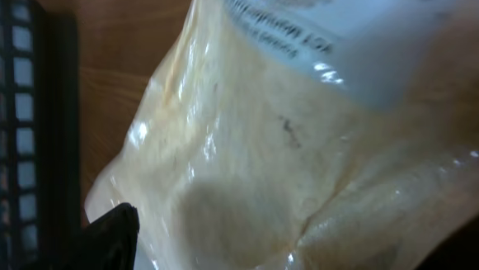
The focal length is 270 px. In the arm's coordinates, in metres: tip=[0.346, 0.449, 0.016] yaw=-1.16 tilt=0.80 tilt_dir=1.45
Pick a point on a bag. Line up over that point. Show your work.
Bag: at (312, 158)
Spot straight below the gripper: (285, 198)
Error right in the picture ≈ 0.012 m
Error up in the picture ≈ 0.019 m
Picture right, in the arm's axes = (cos(yaw), sin(yaw)) = (cos(-1.16), sin(-1.16)) = (0.399, -0.917)
Picture up, in the arm's axes = (-sin(yaw), cos(yaw)) = (0.917, 0.399)
Move = error right × picture right + error up × picture up = 0.012 × (0.399, -0.917) + 0.019 × (0.917, 0.399) = (0.022, -0.003) m
Goal = tip + move = (0.346, 0.449) + (0.022, -0.003) = (0.368, 0.446) m
Distance to move = √(0.022² + (-0.003)²) = 0.022 m
Lined up to begin with (within 0.02 m)? 0.022 ≥ 0.02, so no
